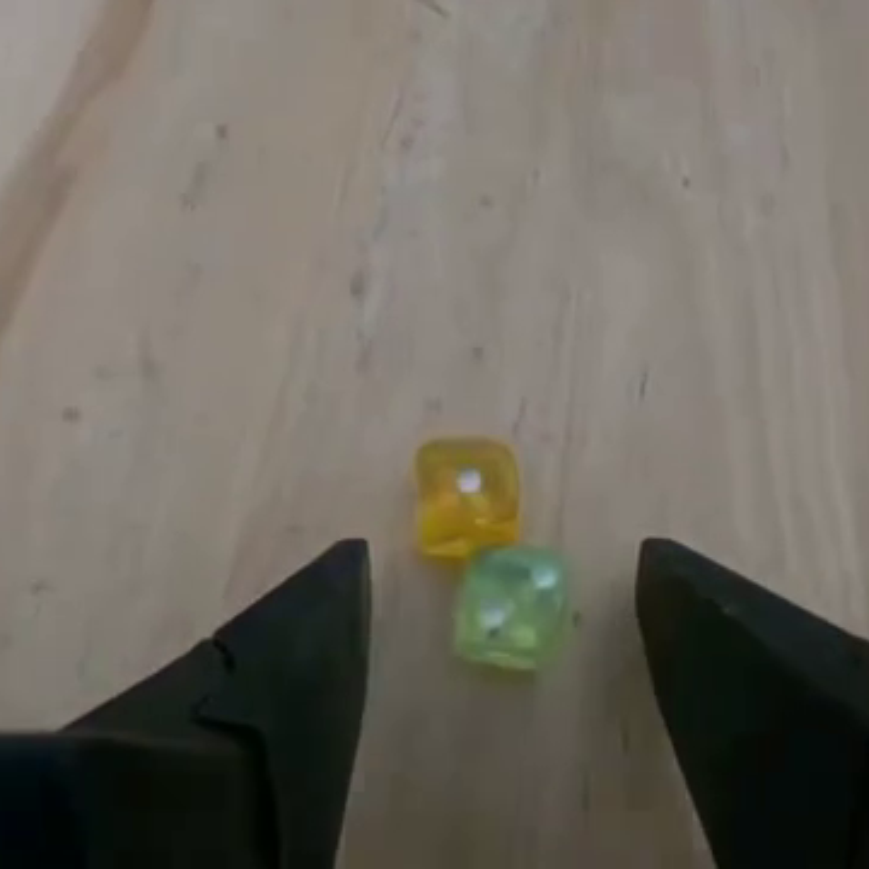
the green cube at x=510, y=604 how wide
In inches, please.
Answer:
0.6 in
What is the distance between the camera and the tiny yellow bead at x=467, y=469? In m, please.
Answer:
0.108 m
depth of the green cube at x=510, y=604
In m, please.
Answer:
0.104 m
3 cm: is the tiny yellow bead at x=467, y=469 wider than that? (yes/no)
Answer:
no
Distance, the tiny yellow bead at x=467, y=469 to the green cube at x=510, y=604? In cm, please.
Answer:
1.9 cm
